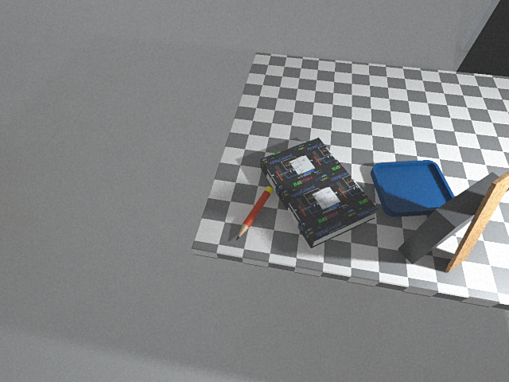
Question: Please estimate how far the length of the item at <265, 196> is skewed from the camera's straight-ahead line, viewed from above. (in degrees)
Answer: about 30°

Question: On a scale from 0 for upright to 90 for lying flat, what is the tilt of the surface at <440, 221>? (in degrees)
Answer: about 0°

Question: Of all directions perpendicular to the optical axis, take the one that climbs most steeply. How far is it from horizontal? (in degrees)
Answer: about 34°

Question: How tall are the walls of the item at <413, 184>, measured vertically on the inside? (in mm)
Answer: about 11 millimetres

